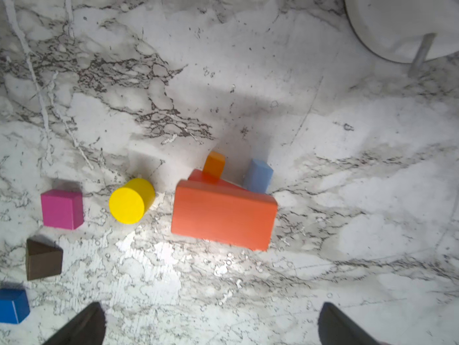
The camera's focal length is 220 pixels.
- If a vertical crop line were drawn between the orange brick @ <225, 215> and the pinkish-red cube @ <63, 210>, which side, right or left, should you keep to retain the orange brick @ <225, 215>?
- Right.
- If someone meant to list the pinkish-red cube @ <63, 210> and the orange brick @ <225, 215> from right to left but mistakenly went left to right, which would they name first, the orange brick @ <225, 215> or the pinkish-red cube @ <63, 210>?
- The pinkish-red cube.
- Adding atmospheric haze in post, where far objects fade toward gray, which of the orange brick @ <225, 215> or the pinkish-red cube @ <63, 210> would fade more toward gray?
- The pinkish-red cube.
